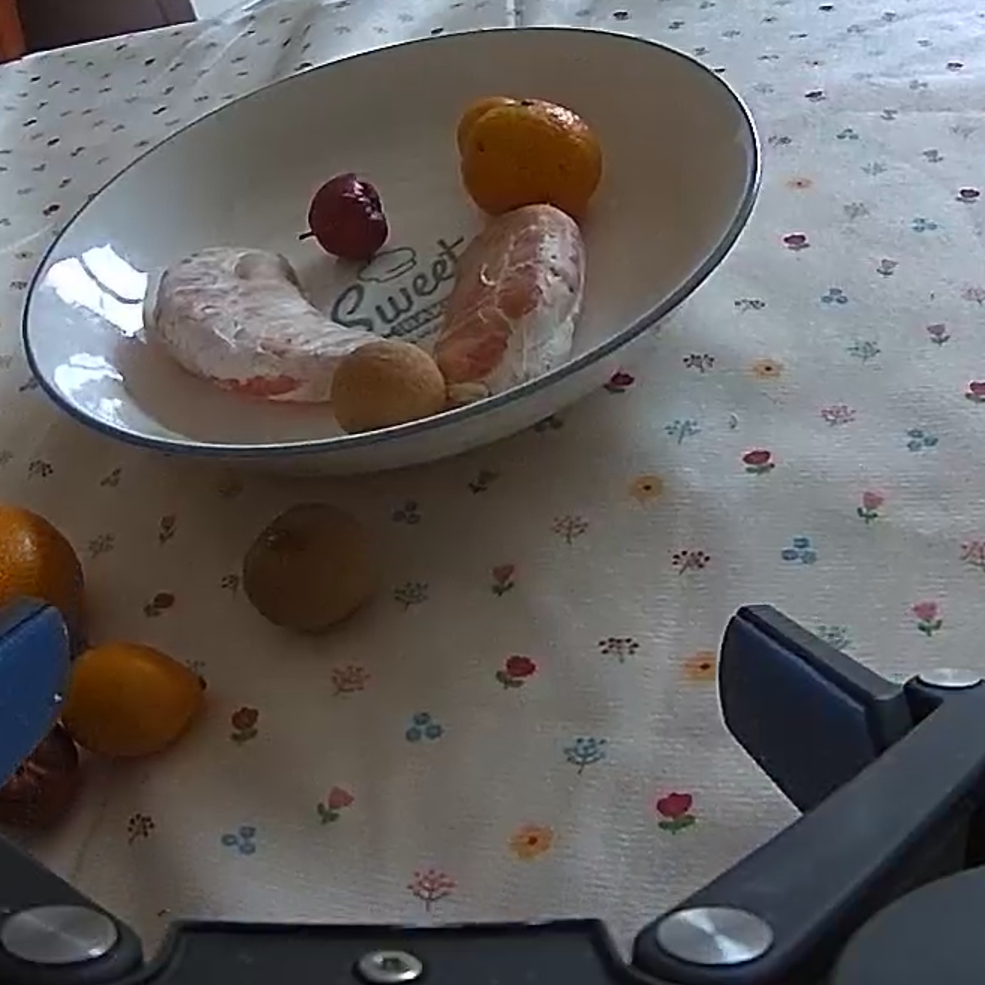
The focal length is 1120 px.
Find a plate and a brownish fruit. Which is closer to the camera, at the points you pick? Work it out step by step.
Plate: pixel (244, 169), depth ≈ 37.4 cm
Brownish fruit: pixel (301, 575), depth ≈ 22.7 cm
Compare the depths: 22.7 < 37.4
Closer to the camera: brownish fruit
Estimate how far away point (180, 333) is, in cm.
29.7
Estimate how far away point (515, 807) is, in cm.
18.9
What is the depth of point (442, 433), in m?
0.226
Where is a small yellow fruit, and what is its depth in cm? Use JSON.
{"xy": [135, 698], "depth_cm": 21.3}
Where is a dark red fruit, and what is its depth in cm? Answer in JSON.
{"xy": [343, 217], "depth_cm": 33.1}
